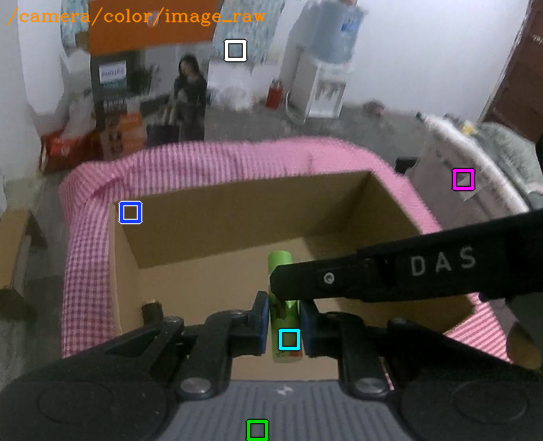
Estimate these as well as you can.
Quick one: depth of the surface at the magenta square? ~25.1 in
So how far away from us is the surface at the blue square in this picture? ~10.8 in
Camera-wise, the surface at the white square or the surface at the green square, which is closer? The surface at the green square
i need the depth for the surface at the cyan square ~5.1 in
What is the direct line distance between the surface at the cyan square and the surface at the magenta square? ~28.4 in
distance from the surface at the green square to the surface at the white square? ~72.2 in
